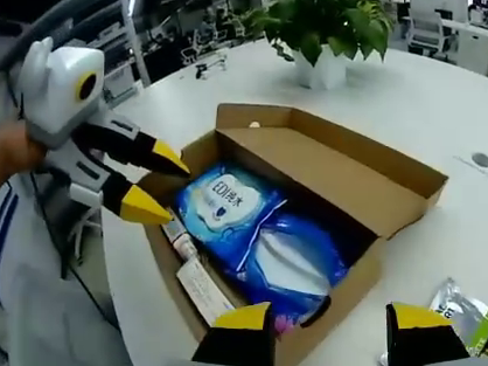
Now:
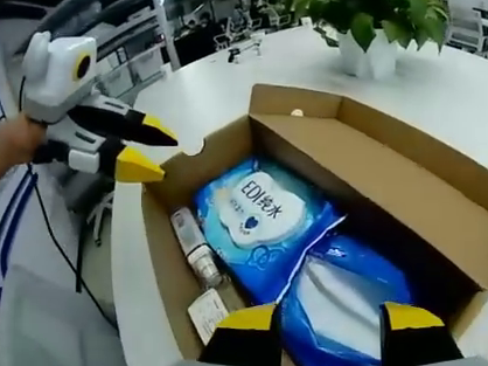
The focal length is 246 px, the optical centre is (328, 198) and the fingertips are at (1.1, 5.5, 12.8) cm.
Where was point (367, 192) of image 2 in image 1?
[302, 181]
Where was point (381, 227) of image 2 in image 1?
[312, 204]
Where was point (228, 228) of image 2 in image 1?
[203, 218]
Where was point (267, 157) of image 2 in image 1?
[232, 162]
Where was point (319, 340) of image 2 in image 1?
[269, 284]
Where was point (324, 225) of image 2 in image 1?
[272, 206]
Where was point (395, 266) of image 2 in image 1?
[323, 229]
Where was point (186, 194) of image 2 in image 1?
[169, 196]
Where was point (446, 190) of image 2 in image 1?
[373, 176]
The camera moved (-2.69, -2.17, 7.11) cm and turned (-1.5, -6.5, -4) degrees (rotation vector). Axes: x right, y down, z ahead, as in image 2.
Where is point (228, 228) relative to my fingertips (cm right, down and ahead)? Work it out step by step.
Same point in image 1: (203, 218)
Lens distortion: noticeable, but triangulation still works here
With the camera's turn undone = (203, 218) rotated by (1.5, 6.5, 4) degrees = (236, 203)
Disparity in y = 203 − 228 = -25 px
Pixels from centre = 203 − 198 = 5 px
Depth = (focal length × move down − pixels from centre × move ahead) / disparity = (246 × (-2.17) − 5 × 7.11) / (-25) = (-533.82 − 35.55) / (-25) = -569.37 / (-25) = 22.8 cm
Right of the camera ≈ -9.9 cm
Down from the camera ≈ 3.0 cm
Offset = (right, down, depth) − fingertips = (-9.9, 3.0, 22.8) − (1.1, 5.5, 12.8) = (-11.0, -2.5, 10.0) cm
Would the fingertips close on that exact spot? no
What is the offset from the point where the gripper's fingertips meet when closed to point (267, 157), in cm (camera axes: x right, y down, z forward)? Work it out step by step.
Same point in image 1: (232, 162)
Lens distortion: small
With the camera's turn undone = (232, 162) rotated by (1.5, 6.5, 4) degrees = (265, 151)
Disparity in y = 151 − 157 = -6 px, too small to triangulate
Depth by eye ≈ 28.0 cm
Right of the camera ≈ -7.1 cm
Down from the camera ≈ -4.8 cm
Offset = (right, down, depth) − fingertips = (-7.1, -4.8, 28.0) − (1.1, 5.5, 12.8) = (-8.2, -10.3, 15.2) cm
Would the fingertips close on that exact spot? no
